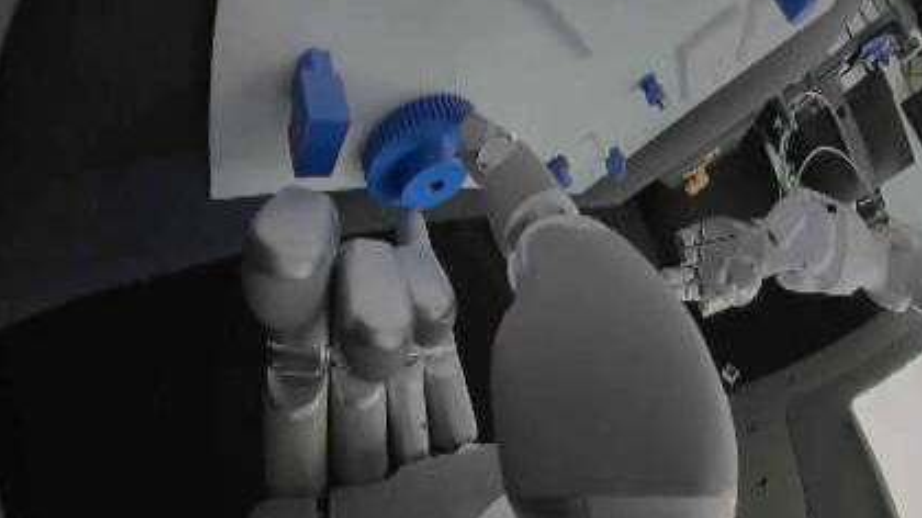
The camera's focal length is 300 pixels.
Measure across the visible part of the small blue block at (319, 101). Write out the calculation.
Actual span ≈ 3.2 cm
Edges: (319, 49), (319, 178)
Span in pixels = 178 - 49 = 129 px
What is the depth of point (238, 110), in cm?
7.2
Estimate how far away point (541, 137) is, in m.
0.192
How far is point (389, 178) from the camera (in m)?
0.129
